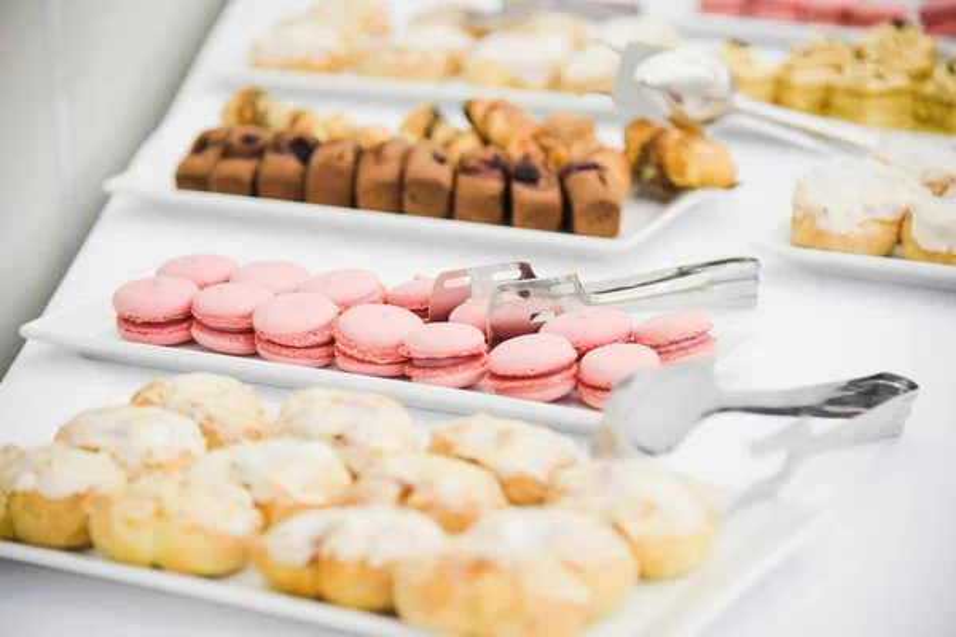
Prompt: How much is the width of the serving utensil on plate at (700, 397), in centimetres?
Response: 5.0 cm

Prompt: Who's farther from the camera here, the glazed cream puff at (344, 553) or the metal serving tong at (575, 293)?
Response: the metal serving tong

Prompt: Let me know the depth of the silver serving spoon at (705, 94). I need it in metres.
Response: 1.422 m

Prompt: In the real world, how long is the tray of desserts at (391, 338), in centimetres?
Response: 39.5 cm

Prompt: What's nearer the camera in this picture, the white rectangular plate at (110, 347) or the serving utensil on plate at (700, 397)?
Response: the serving utensil on plate

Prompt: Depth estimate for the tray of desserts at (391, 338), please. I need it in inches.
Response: 41.4 in

